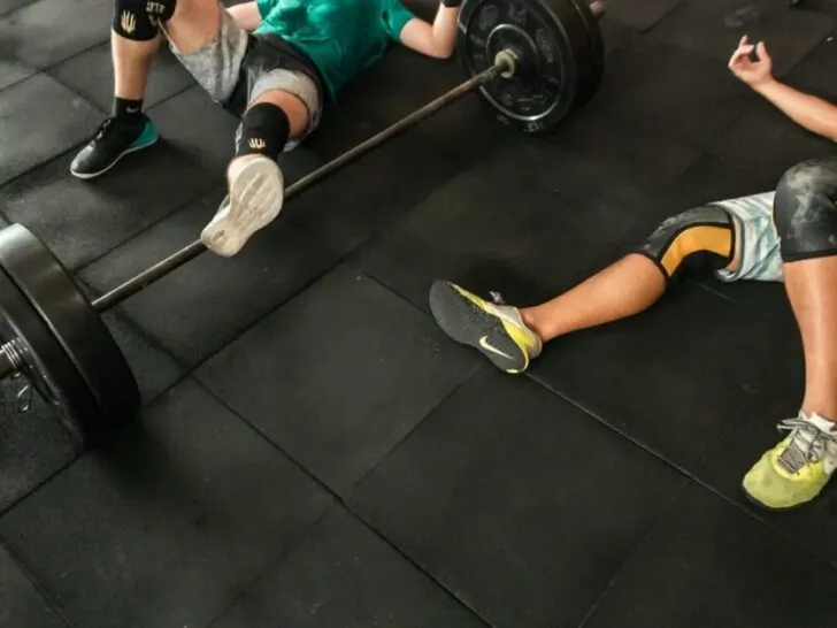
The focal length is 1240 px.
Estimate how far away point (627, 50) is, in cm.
385.3
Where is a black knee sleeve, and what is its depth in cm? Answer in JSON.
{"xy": [692, 242], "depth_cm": 292.4}
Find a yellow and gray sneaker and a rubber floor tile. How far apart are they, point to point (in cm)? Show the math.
Yellow and gray sneaker: at (485, 326), depth ≈ 292.0 cm
Rubber floor tile: at (352, 376), depth ≈ 294.5 cm
Offset in the image plane ≈ 33.8 cm
Depth offset = 294.5 − 292.0 = 2.5 cm
Distance = √(offset in the image plane² + depth offset²) = √(33.8² + 2.5²) = 33.9 cm
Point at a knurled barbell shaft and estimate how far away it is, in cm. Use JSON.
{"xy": [304, 183], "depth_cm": 303.0}
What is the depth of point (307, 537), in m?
2.678
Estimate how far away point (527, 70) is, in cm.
337.6
